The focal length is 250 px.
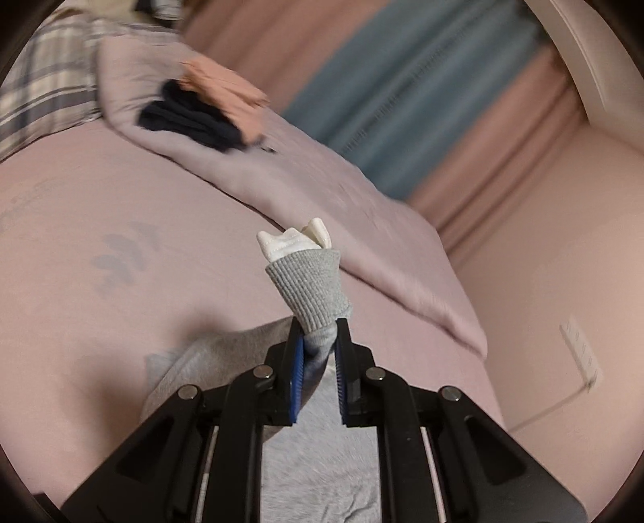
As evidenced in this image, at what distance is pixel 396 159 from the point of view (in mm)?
1174

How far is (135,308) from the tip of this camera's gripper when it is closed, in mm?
262

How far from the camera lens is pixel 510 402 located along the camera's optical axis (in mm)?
858

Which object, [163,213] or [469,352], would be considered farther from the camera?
[469,352]

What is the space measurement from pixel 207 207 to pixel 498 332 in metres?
1.522

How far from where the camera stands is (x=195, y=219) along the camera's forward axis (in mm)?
414

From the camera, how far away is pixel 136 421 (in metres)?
0.159

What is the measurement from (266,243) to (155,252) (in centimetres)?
28.5

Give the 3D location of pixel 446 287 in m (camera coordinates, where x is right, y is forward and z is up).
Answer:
(0.487, 0.895, -0.092)

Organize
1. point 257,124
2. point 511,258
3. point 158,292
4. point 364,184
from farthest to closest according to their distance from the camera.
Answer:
point 511,258, point 364,184, point 257,124, point 158,292

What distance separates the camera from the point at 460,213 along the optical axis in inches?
53.32

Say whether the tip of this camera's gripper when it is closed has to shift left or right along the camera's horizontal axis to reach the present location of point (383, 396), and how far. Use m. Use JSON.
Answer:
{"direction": "right", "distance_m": 0.019}

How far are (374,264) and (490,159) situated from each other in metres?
1.175

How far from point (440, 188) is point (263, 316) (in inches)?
50.20

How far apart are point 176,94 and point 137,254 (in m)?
0.360

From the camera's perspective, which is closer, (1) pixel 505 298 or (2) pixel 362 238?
(2) pixel 362 238

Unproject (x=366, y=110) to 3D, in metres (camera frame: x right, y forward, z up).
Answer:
(0.211, 1.016, 0.740)

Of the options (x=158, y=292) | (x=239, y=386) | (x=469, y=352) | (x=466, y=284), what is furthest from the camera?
(x=466, y=284)

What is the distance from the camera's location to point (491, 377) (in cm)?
104.5

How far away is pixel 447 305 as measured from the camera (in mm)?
752

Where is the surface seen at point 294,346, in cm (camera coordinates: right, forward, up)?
(-1.1, 9.5, -3.3)

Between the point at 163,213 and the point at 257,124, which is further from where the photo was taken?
the point at 257,124

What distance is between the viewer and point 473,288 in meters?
1.446

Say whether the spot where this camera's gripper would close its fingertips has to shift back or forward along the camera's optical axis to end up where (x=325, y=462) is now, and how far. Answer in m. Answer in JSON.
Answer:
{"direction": "forward", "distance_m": 0.121}

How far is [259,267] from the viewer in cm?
44.8

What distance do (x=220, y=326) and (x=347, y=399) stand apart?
0.958 feet

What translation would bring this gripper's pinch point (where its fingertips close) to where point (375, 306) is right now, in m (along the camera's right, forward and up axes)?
(0.133, 0.481, -0.072)
